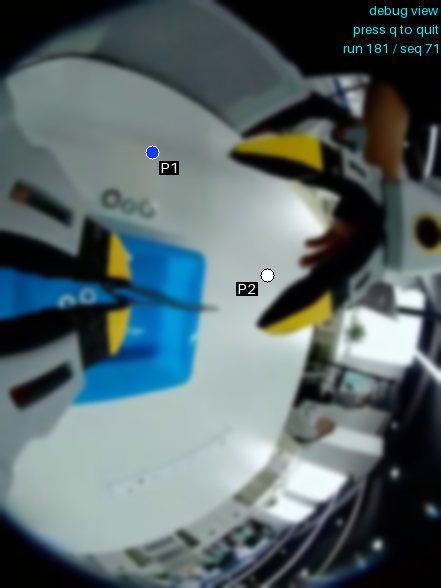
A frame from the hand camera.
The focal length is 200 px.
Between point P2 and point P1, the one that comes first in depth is point P1.
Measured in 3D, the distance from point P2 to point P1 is 28 centimetres.
